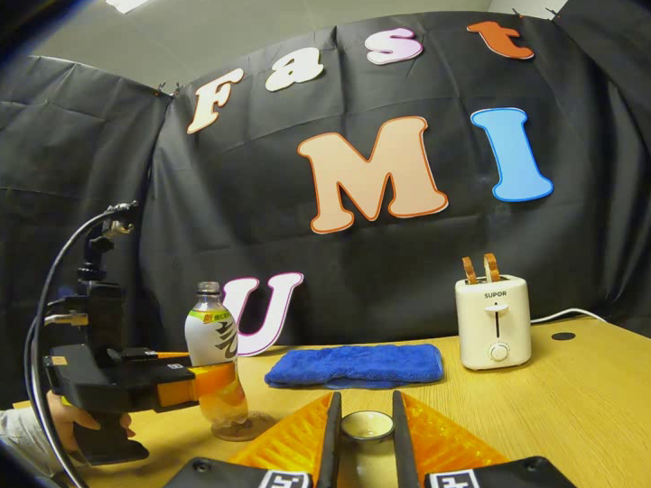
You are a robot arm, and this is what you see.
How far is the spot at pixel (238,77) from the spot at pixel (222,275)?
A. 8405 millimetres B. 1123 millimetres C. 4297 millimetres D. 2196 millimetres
B
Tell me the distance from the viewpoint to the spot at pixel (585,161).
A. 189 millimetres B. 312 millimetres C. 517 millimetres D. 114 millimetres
C
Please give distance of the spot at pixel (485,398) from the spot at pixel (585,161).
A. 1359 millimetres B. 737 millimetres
B
